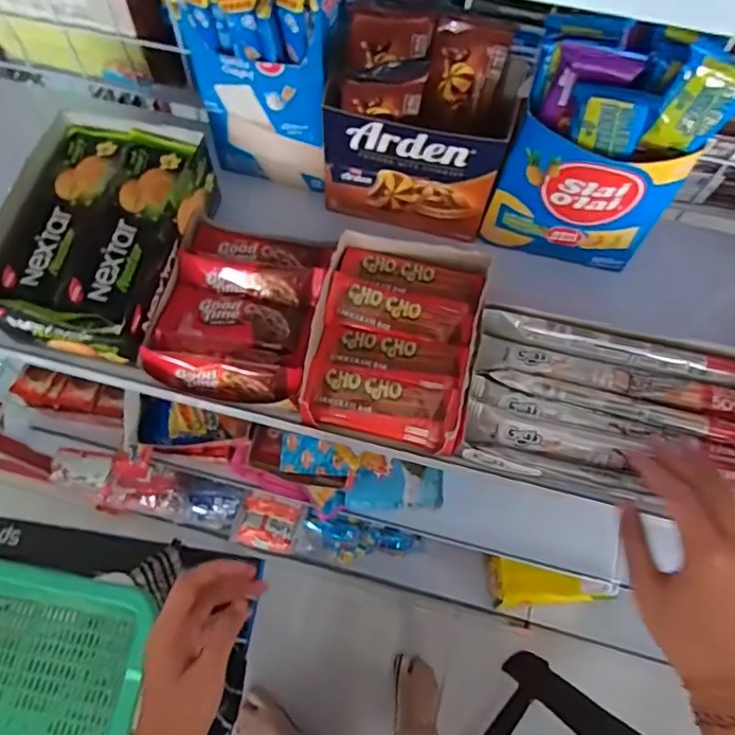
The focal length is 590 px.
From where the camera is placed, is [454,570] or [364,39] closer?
[364,39]

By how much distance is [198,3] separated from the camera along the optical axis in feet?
1.331

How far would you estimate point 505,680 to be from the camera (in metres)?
1.195

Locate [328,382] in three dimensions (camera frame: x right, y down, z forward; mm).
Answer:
(-30, 12, 461)

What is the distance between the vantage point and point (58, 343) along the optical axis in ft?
1.552

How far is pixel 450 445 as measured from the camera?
17.26 inches

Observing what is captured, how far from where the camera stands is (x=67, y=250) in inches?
18.23

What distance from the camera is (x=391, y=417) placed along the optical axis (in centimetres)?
45.7

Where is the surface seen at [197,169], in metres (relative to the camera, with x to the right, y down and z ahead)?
(-0.141, -0.164, 0.486)

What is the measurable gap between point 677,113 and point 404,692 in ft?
3.611

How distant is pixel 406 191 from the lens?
0.498m

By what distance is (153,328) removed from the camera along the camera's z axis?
46.0 centimetres

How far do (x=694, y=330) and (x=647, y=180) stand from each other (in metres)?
0.309

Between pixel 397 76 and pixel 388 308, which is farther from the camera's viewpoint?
pixel 388 308

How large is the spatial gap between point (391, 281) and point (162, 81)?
1.128 feet

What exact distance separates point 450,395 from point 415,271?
10.8 cm

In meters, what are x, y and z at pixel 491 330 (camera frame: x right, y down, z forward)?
(0.100, -0.030, 0.480)

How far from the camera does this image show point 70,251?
1.515ft

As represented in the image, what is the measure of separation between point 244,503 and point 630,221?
77.0 centimetres

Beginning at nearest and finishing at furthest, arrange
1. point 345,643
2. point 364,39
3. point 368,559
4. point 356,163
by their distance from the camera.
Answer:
point 364,39, point 356,163, point 368,559, point 345,643

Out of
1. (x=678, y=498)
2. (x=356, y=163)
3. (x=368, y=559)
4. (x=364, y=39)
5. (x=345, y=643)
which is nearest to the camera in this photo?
(x=678, y=498)

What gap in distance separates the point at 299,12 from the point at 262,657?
1.503 meters

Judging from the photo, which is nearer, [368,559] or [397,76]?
[397,76]
